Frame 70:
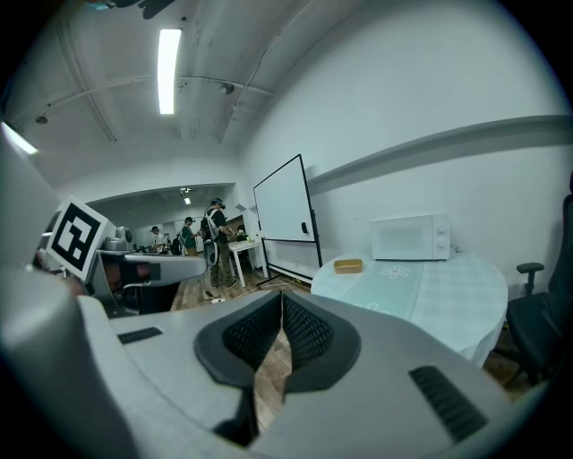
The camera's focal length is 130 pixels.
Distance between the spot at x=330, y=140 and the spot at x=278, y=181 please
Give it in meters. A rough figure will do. approximately 0.8 metres
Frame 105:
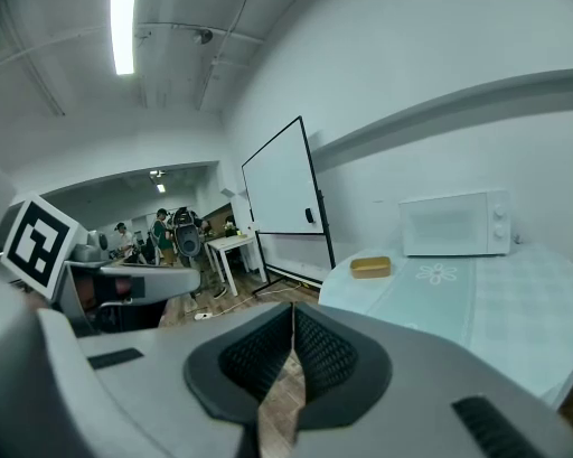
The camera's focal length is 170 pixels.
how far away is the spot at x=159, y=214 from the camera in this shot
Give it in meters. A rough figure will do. approximately 3.0 metres
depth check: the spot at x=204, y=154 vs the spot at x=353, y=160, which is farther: the spot at x=204, y=154
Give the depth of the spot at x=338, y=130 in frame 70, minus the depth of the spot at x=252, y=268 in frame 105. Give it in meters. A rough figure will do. -2.1 metres
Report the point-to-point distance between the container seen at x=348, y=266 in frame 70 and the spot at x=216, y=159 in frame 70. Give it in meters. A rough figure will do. approximately 3.2 metres
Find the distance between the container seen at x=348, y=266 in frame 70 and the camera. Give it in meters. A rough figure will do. approximately 0.7 metres
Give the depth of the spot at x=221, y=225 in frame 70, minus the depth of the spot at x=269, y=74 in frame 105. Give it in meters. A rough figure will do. 1.0 metres
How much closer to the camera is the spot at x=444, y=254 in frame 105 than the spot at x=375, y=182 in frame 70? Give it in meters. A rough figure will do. 0.5 metres
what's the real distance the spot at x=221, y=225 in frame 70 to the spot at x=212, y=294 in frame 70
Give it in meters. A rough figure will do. approximately 1.3 metres
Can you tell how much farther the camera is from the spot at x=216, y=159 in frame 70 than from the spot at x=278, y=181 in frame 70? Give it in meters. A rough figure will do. approximately 1.0 metres
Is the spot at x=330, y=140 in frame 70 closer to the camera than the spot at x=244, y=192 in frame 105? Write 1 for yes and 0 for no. 1
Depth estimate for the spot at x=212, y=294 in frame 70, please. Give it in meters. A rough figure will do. approximately 2.2 metres
